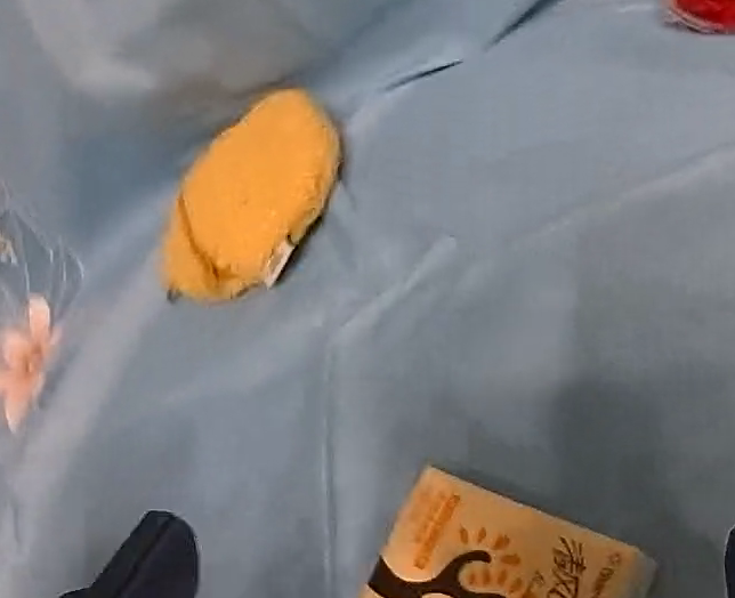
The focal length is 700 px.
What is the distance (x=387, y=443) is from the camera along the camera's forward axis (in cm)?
24.9

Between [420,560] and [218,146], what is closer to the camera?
[420,560]

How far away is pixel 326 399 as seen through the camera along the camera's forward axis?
0.916 feet

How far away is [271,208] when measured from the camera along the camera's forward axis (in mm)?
335

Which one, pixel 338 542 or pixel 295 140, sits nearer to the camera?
pixel 338 542

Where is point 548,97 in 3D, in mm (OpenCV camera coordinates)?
(77, -88, 288)

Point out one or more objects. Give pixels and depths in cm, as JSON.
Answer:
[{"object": "blue flower sheet", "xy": [582, 284], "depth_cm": 22.9}]

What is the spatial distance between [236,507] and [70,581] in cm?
13.4

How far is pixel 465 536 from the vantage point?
0.18 m

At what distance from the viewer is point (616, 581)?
0.504 feet

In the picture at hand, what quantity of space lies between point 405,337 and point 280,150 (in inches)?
5.20

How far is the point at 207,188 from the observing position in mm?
371

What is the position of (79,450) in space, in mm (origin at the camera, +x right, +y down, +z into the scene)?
(-172, 87, 385)

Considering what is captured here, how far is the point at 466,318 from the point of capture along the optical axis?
254 millimetres

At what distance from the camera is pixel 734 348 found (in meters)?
0.18

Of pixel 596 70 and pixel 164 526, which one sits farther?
pixel 596 70

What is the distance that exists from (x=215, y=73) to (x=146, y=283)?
0.13m

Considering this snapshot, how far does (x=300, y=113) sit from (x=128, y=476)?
20.7 cm
